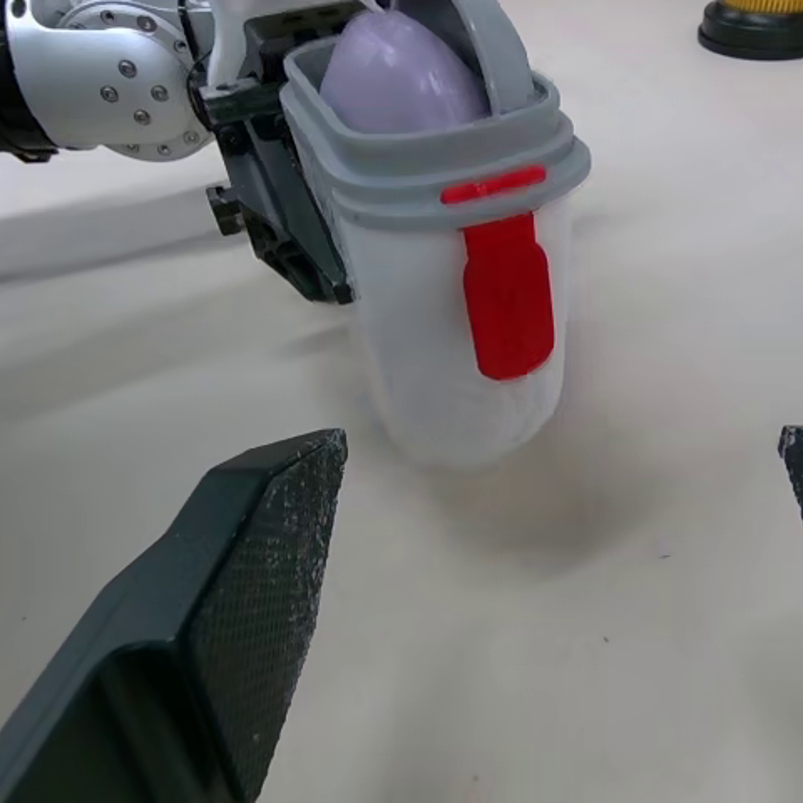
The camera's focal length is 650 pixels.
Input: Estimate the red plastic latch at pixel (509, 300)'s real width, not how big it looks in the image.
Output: 1.4cm
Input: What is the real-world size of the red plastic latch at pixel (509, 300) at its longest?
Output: 2.6cm
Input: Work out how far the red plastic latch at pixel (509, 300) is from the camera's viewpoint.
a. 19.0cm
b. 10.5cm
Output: b
